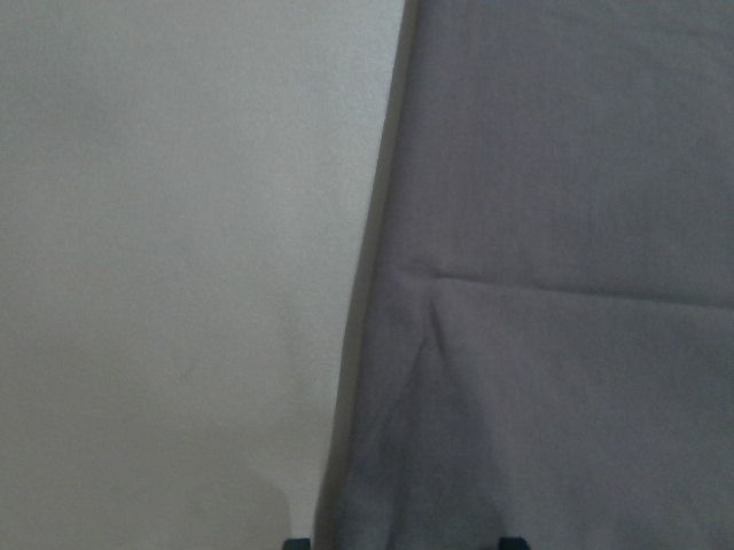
So how far away from us is the spot at pixel (398, 171) in this picture, in m?
0.184 meters
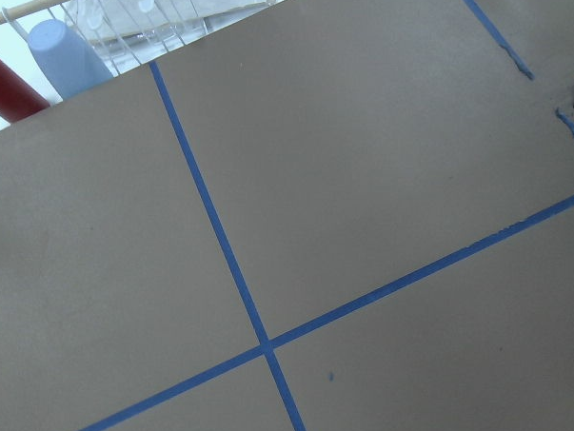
So how far away from us is the spot at pixel (522, 262) in this picture, in m?
0.450 meters
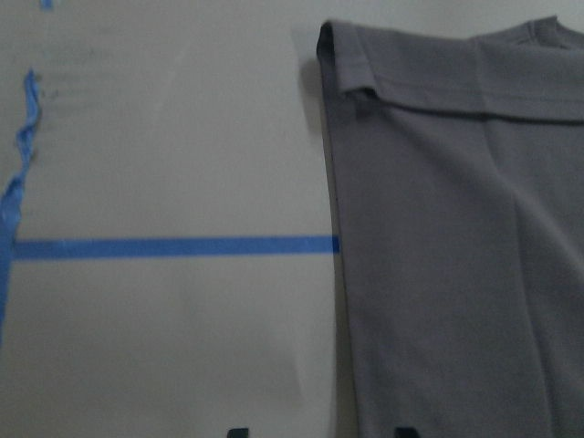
So how far away from us is the spot at pixel (13, 43) in this picture, in m?
0.228 meters
